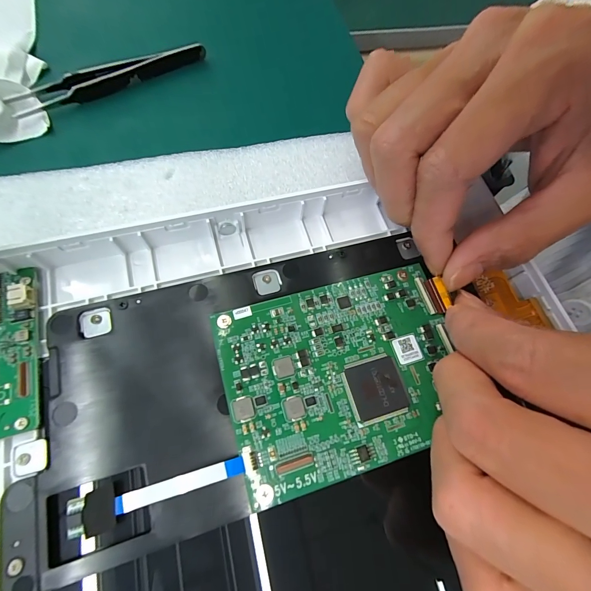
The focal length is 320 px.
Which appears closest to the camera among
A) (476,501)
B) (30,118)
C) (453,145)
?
(476,501)

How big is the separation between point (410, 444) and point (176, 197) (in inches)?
5.93

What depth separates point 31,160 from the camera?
16.6 centimetres

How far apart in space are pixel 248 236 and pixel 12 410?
11.0 cm

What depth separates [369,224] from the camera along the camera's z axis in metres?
0.161

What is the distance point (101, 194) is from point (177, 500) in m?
0.139

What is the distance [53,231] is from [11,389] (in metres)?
0.071

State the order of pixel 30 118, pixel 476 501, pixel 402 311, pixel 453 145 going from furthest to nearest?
pixel 30 118 → pixel 402 311 → pixel 453 145 → pixel 476 501

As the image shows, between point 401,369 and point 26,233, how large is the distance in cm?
17.3

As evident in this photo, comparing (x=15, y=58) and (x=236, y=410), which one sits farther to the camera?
(x=15, y=58)

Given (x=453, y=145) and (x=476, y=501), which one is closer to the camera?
(x=476, y=501)

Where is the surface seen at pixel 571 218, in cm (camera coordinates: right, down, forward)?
(9.9, -2.8, 11.4)

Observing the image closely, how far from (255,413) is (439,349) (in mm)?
77

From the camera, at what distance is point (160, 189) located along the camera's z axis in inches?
6.27

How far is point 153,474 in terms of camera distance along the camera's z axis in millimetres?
107

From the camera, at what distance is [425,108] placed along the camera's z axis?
109 millimetres

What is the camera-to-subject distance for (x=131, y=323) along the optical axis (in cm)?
12.5

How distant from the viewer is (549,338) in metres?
0.083

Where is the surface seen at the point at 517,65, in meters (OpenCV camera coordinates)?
(0.065, -0.067, 0.093)

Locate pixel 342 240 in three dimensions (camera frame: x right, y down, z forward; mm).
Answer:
(23, -26, 153)

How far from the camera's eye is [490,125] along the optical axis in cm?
9.8

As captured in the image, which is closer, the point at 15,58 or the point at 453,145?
the point at 453,145

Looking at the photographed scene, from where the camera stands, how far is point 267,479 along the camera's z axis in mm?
106
